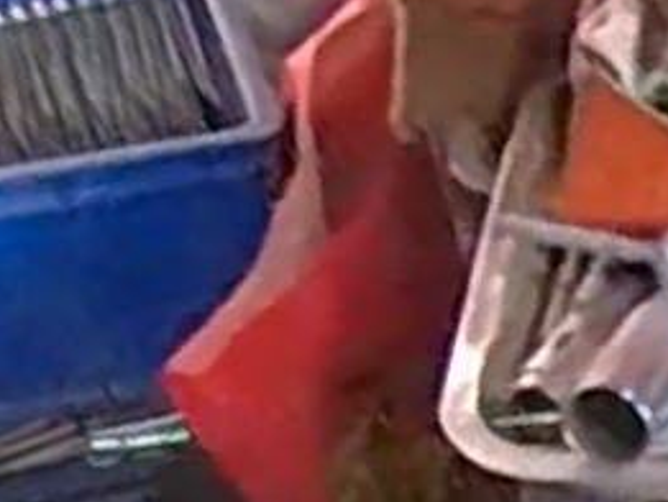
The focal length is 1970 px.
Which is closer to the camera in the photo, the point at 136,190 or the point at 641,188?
the point at 641,188

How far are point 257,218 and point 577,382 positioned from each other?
33.4cm

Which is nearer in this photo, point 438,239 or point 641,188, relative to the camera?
point 641,188

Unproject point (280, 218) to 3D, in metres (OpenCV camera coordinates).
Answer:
(-0.025, -0.015, 0.911)

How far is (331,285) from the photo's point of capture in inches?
33.89

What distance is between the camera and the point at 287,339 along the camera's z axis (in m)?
0.87

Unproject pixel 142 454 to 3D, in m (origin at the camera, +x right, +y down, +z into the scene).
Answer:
(-0.099, 0.105, 1.009)

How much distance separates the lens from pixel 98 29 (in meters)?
1.16

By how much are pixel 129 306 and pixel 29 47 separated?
0.826 ft

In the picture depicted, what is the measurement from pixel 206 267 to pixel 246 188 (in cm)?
4.8

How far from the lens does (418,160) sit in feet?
2.79

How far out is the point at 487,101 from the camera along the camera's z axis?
0.83 m

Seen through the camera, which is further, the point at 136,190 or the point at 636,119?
the point at 136,190

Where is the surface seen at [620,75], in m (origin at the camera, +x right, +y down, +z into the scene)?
(0.094, -0.057, 0.646)

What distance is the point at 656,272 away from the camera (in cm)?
65.5

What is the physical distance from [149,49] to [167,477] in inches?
11.34

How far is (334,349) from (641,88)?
0.28m

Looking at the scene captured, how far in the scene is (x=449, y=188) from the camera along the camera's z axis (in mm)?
846

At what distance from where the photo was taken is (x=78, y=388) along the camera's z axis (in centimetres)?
99.3

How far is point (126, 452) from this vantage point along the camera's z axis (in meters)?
1.00

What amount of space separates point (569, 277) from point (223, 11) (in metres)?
0.60
